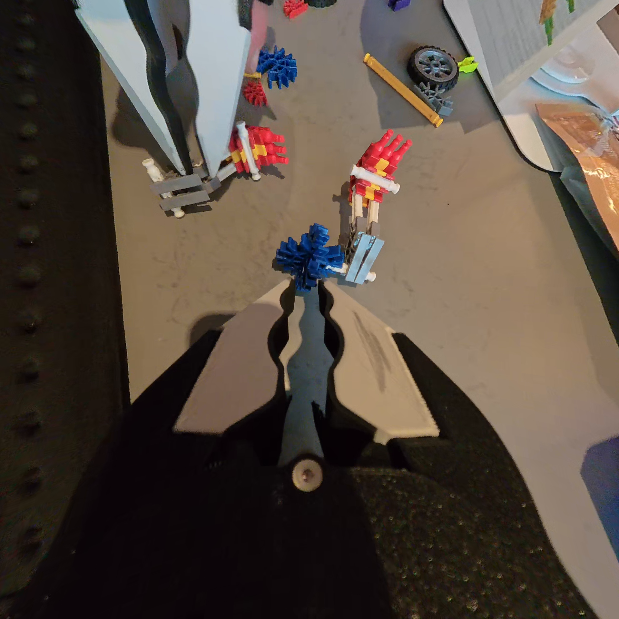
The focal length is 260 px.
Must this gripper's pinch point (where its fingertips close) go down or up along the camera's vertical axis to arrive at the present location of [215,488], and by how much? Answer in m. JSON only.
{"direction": "down", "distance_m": 0.049}

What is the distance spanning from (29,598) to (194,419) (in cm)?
3.4

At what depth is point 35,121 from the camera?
0.475 feet

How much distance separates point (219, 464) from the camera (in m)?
0.061

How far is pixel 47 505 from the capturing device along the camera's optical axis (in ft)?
0.336

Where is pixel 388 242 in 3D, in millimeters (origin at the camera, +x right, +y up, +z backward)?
(55, 46, -180)

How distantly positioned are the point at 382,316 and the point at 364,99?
182mm

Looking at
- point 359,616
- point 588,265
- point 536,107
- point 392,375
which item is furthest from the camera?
point 536,107

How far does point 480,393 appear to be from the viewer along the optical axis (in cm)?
15.9

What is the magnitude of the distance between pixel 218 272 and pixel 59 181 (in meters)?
0.093

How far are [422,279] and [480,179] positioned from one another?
105 mm

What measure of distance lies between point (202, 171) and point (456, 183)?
0.601 feet

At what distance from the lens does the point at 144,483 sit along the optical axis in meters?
0.053

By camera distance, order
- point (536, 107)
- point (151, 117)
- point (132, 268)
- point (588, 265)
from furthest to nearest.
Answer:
point (536, 107)
point (588, 265)
point (132, 268)
point (151, 117)

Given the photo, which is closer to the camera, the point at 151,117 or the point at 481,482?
the point at 481,482

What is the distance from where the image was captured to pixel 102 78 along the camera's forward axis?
0.186 m

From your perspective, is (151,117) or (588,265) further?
(588,265)

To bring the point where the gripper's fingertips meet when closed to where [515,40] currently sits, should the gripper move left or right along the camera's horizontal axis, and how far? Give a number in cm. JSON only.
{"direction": "right", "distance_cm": 13.8}

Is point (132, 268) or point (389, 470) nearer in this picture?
point (389, 470)

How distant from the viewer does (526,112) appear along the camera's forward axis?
0.225 metres

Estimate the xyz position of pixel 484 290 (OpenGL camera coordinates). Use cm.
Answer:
(12.1, 1.3, -17.9)

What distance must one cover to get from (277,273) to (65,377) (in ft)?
0.373

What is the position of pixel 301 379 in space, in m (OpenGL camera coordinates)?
(-0.005, -0.040, -0.149)

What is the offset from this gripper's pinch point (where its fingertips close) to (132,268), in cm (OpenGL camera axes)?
(-10.5, 0.9, -0.1)

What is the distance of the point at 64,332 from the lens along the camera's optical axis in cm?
12.1

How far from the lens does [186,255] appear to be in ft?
0.525

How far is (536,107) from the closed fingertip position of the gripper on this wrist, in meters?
0.255
